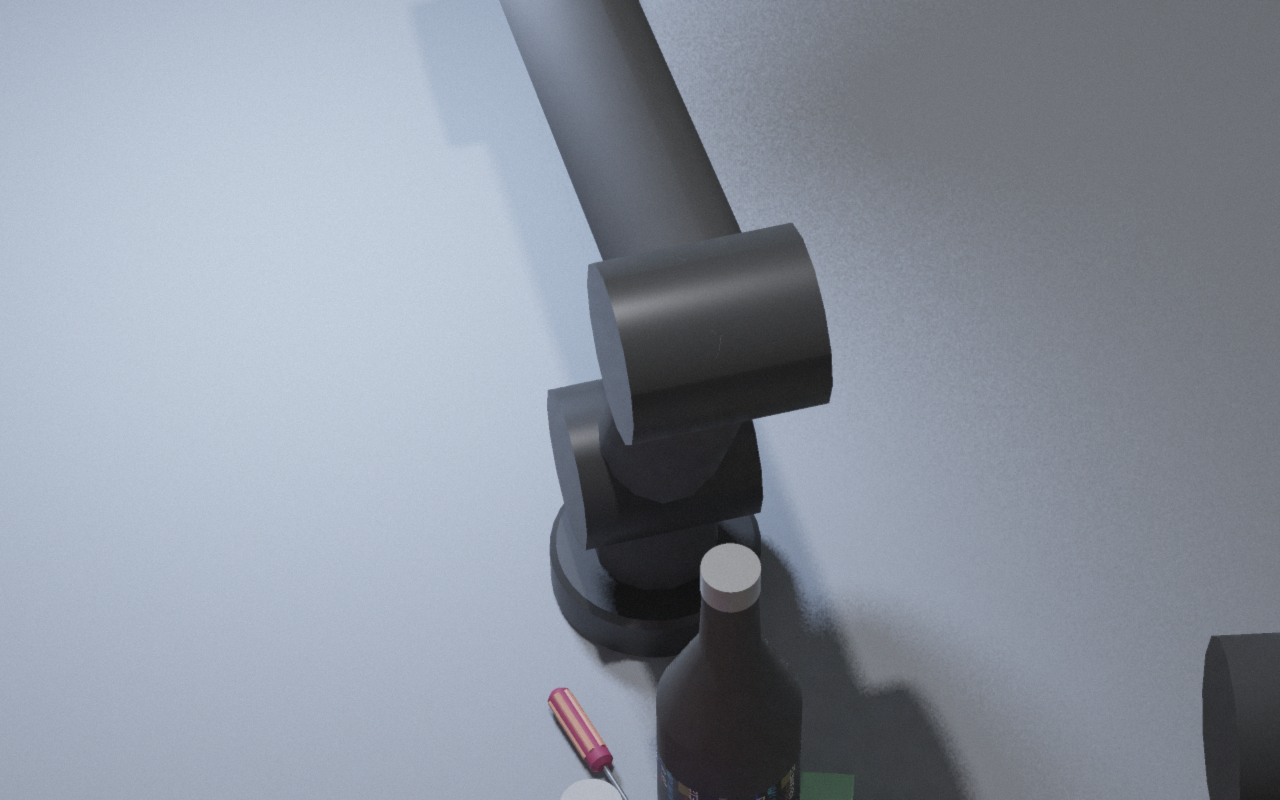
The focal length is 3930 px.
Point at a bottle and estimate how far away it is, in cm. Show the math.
Pixel: (729, 697)
Endpoints: (664, 671), (793, 671)
Size in the image = 793 - 664 = 129 px
True size ≈ 6.6 cm
Depth = focal length * true size / size in the image = 3930 * 6.6 / 129 = 201.1 cm
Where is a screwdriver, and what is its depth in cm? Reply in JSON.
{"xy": [582, 733], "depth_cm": 223.0}
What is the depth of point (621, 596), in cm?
226.5
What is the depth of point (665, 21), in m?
2.600
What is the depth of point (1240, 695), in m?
1.820
